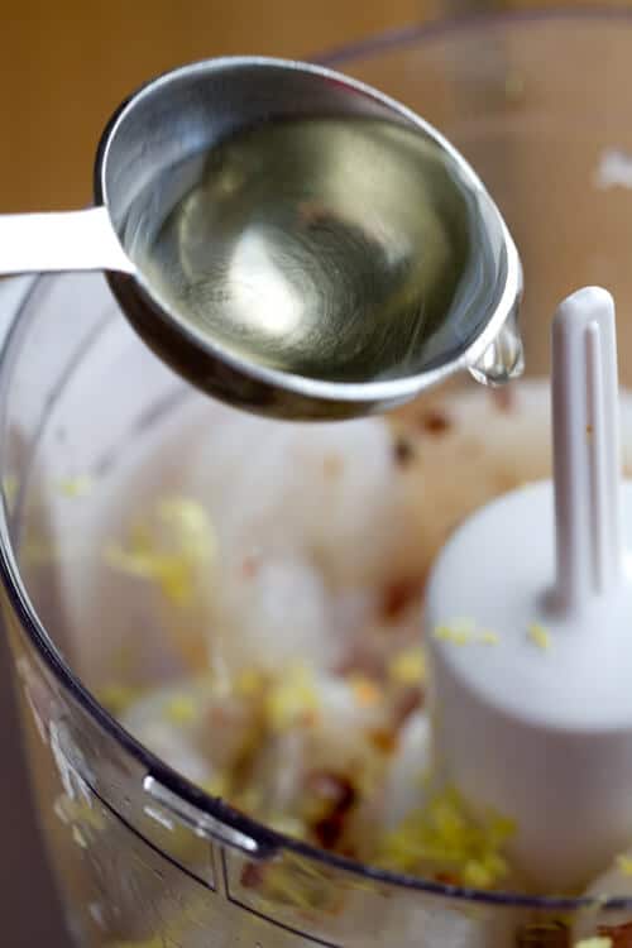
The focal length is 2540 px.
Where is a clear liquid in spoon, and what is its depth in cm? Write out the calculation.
Position in the image: (322, 249)
Edge pixels: (128, 221), (499, 272)
Size in the image = √((499 - 128)² + (272 - 221)²) = 374 px
Actual size ≈ 4.1 cm
Distance from the camera = focal length × actual size / size in the image = 2540 × 4.1 / 374 = 27.8 cm
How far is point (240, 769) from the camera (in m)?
0.329
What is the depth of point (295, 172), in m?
0.283
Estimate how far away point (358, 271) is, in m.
0.277
